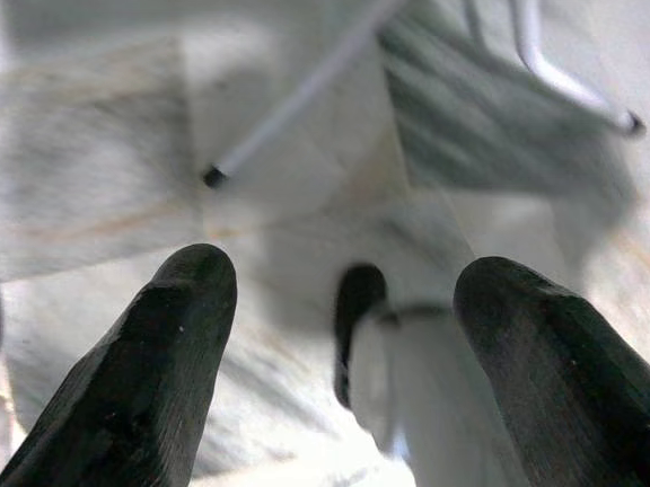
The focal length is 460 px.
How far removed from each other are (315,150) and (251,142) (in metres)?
0.094

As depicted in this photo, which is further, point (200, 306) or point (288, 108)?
point (288, 108)

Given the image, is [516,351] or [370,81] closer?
[516,351]

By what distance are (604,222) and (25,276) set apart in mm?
831

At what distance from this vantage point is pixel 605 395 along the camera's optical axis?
2.41 inches

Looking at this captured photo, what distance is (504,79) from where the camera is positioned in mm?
678

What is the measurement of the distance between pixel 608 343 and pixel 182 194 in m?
0.634

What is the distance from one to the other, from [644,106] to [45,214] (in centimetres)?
89.0

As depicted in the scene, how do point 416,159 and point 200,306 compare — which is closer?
point 200,306

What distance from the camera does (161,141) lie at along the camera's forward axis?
2.146ft

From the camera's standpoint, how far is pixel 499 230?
2.158ft

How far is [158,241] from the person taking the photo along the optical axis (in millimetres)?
642

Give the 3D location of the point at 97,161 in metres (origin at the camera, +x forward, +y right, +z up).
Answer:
(0.652, -0.329, 0.118)

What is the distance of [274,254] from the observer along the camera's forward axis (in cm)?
64.4

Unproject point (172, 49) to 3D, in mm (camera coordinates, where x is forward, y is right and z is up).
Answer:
(680, -231, 294)

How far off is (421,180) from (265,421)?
39.9 centimetres

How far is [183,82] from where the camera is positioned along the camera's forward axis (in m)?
0.666

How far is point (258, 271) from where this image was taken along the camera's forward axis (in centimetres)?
64.2

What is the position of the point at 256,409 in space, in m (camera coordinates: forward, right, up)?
(0.629, -0.093, -0.228)

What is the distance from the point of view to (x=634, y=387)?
61 millimetres

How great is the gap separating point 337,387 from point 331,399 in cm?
2.0
